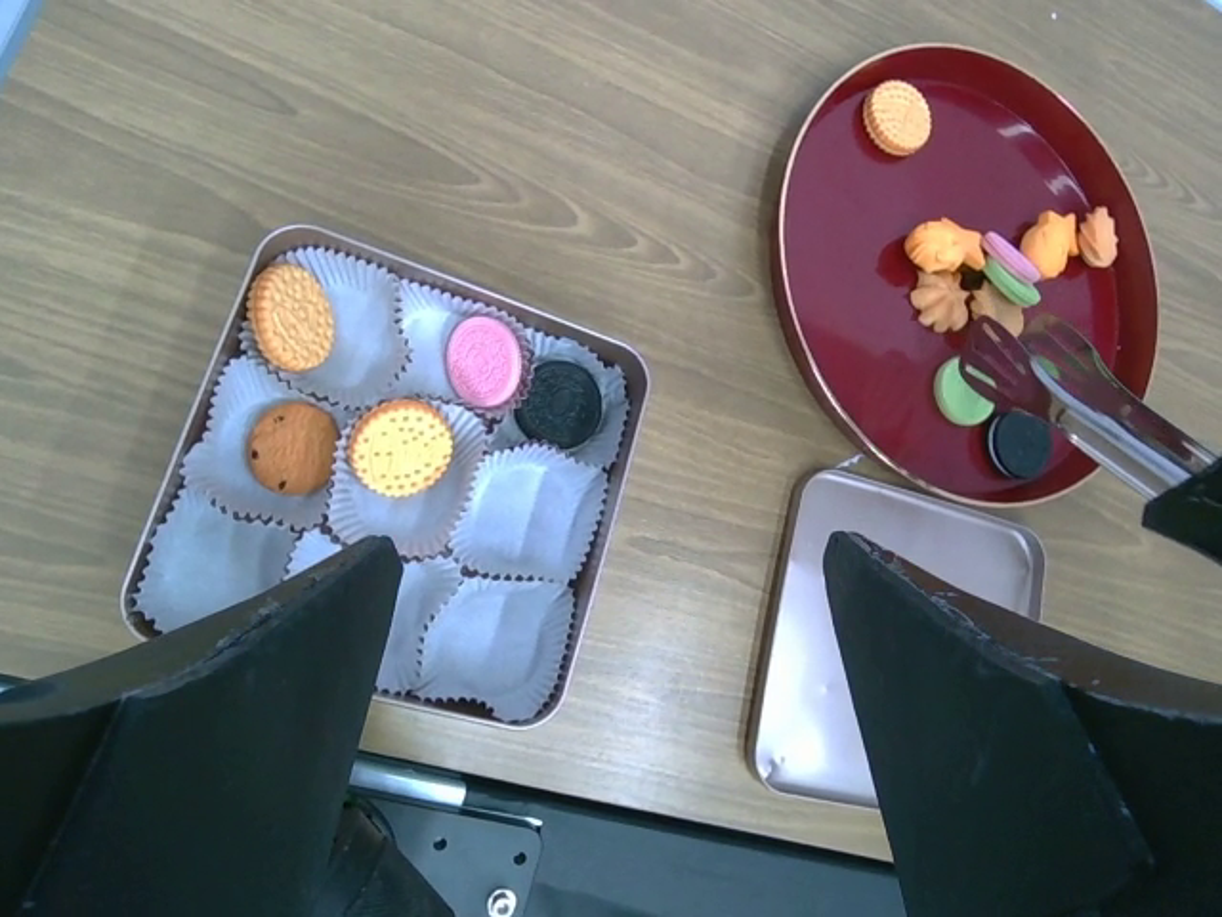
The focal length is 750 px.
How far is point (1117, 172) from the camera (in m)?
0.50
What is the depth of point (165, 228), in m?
0.34
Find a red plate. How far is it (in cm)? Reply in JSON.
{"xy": [1012, 153], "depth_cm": 50.9}
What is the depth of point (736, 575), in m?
0.41
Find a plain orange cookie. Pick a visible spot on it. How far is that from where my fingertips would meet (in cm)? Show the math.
Where the fingertips would meet: at (608, 554), depth ≈ 14.9 cm
Plain orange cookie: at (401, 447), depth ≈ 33.5 cm
Ahead = object depth - fingertip depth = 33.5 - 14.9 = 18.6 cm
Right of the fingertips ≈ -9.5 cm
Down from the fingertips ≈ -2.5 cm
Total distance = √(ahead² + right² + down²) = √(18.6² + (-9.5)² + (-2.5)²) = 21.0 cm
